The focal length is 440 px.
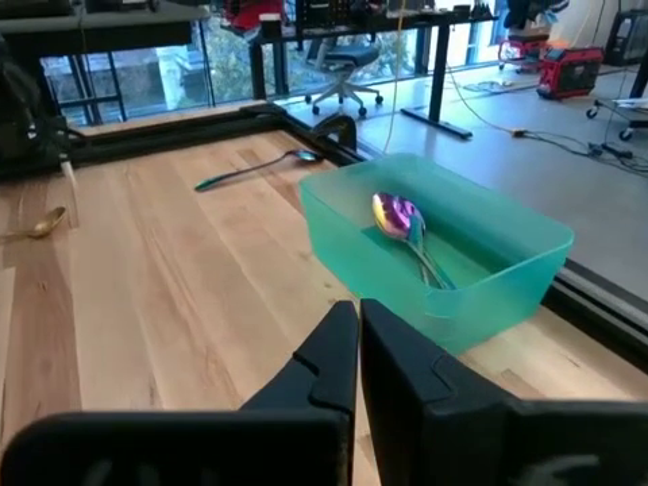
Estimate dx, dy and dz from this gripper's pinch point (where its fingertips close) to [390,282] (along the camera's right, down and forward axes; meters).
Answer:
(0.035, 0.007, 0.178)

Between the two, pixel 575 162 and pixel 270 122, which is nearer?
pixel 270 122

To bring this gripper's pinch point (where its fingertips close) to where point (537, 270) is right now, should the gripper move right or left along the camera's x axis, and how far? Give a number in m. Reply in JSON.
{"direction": "right", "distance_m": 0.128}

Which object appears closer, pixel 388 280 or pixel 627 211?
pixel 388 280

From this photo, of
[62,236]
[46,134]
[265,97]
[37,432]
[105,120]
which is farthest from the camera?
[105,120]

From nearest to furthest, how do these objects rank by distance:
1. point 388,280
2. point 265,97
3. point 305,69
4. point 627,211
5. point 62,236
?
point 388,280
point 62,236
point 627,211
point 265,97
point 305,69

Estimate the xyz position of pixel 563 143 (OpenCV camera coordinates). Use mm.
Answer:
(1621, -673, 2998)

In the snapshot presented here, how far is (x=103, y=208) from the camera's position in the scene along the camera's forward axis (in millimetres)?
483

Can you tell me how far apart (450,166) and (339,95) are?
1488 mm

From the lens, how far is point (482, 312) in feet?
0.902

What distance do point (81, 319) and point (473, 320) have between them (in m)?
0.283

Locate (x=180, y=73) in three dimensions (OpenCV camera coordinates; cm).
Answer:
(-111.0, -130.7, 335.6)

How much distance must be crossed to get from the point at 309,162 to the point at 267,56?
10.972 ft

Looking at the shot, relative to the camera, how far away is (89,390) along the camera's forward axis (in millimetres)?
273

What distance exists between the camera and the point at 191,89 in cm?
342.9

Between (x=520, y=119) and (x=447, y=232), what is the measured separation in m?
3.489

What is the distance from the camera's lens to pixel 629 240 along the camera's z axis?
199.2 cm

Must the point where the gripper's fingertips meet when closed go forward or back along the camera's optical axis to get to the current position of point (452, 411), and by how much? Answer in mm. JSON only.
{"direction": "back", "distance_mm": 52}

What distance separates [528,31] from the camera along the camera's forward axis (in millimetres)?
4303

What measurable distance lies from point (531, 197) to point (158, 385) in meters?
2.419

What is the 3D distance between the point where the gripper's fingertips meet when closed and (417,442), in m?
0.049

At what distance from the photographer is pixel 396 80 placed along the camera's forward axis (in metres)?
3.878

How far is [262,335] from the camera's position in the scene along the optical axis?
31.3cm

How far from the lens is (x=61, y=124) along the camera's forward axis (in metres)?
0.615

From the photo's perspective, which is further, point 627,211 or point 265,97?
point 265,97

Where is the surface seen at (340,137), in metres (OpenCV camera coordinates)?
(0.024, -0.152, 0.631)

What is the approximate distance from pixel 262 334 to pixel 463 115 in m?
3.605
